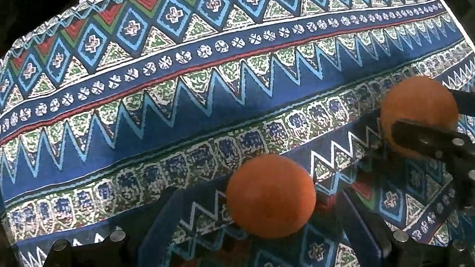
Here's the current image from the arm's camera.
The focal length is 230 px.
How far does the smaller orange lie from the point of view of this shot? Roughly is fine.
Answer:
I'd estimate 10 centimetres.
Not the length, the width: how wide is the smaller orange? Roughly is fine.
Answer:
It's about 4 centimetres across.
